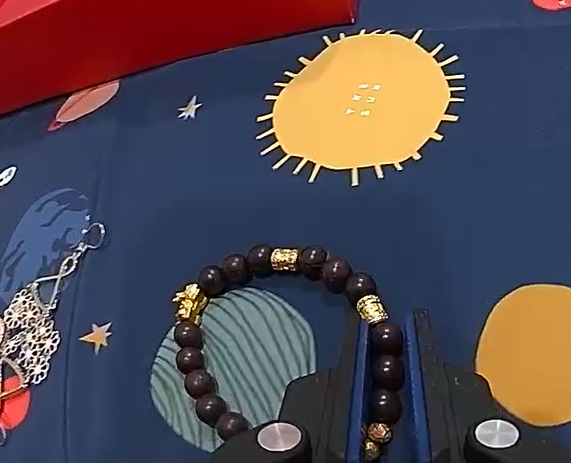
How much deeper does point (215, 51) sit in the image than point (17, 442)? 7.1cm
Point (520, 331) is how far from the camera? 11.8cm
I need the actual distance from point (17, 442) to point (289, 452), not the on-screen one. 12.6cm
